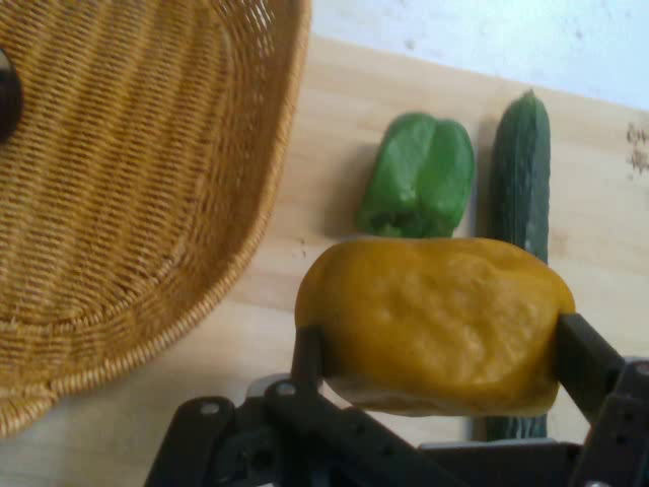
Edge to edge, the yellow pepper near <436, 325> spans 6.4 cm.
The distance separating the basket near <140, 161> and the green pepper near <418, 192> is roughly 17.6 cm.
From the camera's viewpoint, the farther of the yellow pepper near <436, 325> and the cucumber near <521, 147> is the cucumber.
